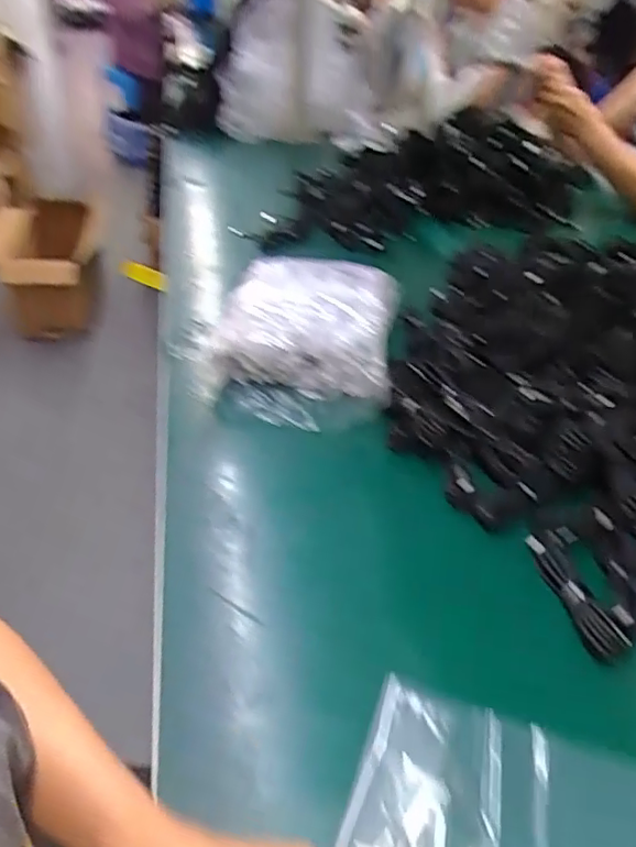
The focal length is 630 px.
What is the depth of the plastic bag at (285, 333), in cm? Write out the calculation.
Opposite edges: (196, 355), (387, 355)
Physical size ≈ 22.9 cm
Size in the image = 387 - 196 = 191 px
Distance = focal length * physical size / size in the image = 630 * 22.9 / 191 = 75.5 cm
